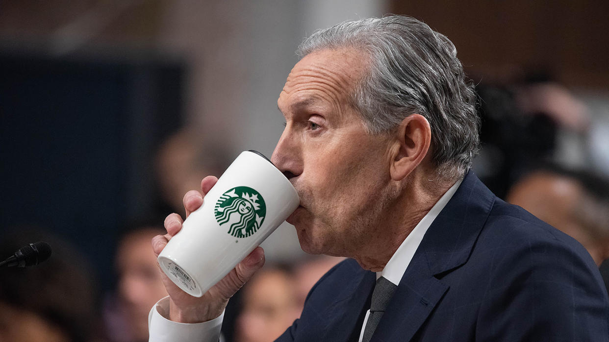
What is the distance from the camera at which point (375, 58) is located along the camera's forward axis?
2.62 metres

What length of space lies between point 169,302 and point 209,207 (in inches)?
30.7

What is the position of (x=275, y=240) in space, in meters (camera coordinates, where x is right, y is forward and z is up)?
(-0.18, 8.66, -0.43)

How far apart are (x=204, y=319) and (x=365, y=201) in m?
0.65

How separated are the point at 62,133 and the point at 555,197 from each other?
5689mm

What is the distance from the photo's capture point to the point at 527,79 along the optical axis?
18.4 ft

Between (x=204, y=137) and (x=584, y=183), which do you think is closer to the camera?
(x=584, y=183)

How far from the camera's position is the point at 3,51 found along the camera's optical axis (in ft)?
30.9

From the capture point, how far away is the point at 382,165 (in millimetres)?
2621

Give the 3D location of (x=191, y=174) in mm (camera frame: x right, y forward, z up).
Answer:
(-588, 7230, -17)

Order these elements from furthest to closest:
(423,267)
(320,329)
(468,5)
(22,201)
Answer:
(22,201), (468,5), (320,329), (423,267)

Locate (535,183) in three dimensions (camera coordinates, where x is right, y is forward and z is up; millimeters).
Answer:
(802, 4836, -42)

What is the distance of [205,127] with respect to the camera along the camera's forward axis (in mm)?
9000

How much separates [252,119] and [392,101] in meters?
6.21

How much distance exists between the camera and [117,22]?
9.36 meters

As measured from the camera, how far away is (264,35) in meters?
8.73

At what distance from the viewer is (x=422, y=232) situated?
270 centimetres

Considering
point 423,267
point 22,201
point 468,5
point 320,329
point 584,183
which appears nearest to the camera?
point 423,267

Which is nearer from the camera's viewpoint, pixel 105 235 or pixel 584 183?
pixel 584 183

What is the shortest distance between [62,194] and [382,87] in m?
7.33

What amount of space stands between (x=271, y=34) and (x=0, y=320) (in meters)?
3.83

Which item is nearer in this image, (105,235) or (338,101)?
(338,101)

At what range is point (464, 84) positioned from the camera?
2.84 m
